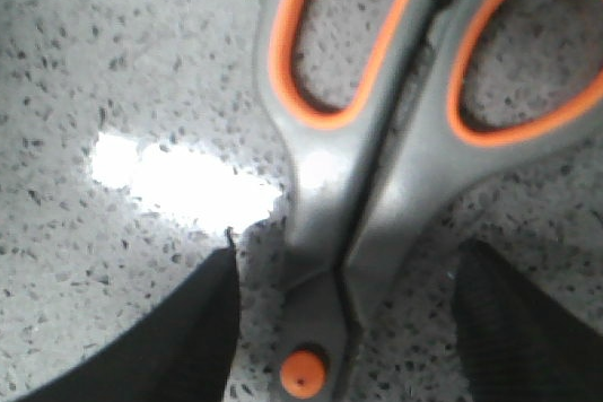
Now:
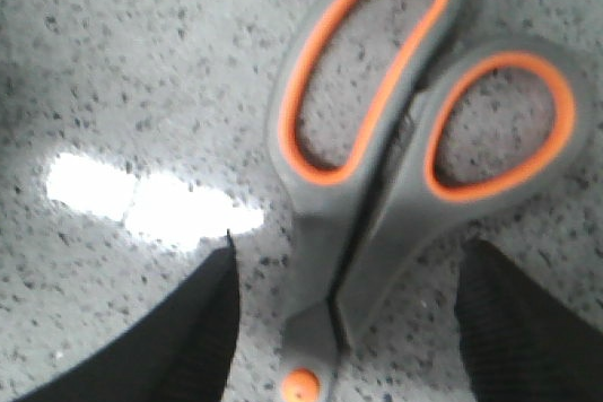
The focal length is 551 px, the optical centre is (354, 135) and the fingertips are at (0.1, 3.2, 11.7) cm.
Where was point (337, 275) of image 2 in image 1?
[343, 240]
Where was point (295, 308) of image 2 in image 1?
[296, 279]
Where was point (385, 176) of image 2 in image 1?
[400, 120]
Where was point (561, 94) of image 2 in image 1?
out of view
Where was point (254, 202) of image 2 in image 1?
[247, 154]
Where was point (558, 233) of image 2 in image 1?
out of view
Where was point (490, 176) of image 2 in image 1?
[530, 119]
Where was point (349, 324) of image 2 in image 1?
[359, 299]
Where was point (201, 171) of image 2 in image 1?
[185, 117]
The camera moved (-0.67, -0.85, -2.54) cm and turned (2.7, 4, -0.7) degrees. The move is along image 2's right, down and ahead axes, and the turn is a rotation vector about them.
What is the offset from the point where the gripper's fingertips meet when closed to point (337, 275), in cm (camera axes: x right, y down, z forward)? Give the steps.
In image 1: (343, 240)
Lens distortion: small
Corrected for the turn = (343, 240) rotated by (-2.7, -4, 0.7) degrees = (303, 267)
Disparity in x = 303 - 337 = -34 px
Pixels from centre = 303 - 354 = -51 px
Depth = (focal length · move right - pixels from centre · move ahead) / disparity = (551 · (-0.67) - (-51) · (-2.54)) / (-34) = (-369.17 - 129.54) / (-34) = -498.71 / (-34) = 14.7 cm
Right of the camera = (x - centre x) · depth / focal length = (337 - 354) · 14.7 / 551 = -0.5 cm
Down from the camera = (y - centre y) · depth / focal length = (275 - 135) · 14.7 / 551 = 3.7 cm
From the fingertips = (right, down, depth) - fingertips = (-0.5, 3.7, 14.7) - (0.1, 3.2, 11.7) = (-0.6, 0.5, 3.0) cm
Between the fingers? no
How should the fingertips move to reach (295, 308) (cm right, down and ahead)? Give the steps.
In image 1: (296, 279)
Lens distortion: small
Corrected for the turn = (296, 279) rotated by (-2.7, -4, 0.7) degrees = (254, 308)
Disparity in x = 254 - 295 = -41 px
Pixels from centre = 254 - 354 = -100 px
Depth = (focal length · move right - pixels from centre · move ahead) / disparity = (551 · (-0.67) - (-100) · (-2.54)) / (-41) = (-369.17 - 254) / (-41) = -623.17 / (-41) = 15.2 cm
Right of the camera = (x - centre x) · depth / focal length = (295 - 354) · 15.2 / 551 = -1.6 cm
Down from the camera = (y - centre y) · depth / focal length = (308 - 135) · 15.2 / 551 = 4.8 cm
From the fingertips = (right, down, depth) - fingertips = (-1.6, 4.8, 15.2) - (0.1, 3.2, 11.7) = (-1.7, 1.6, 3.5) cm
Between the fingers? no
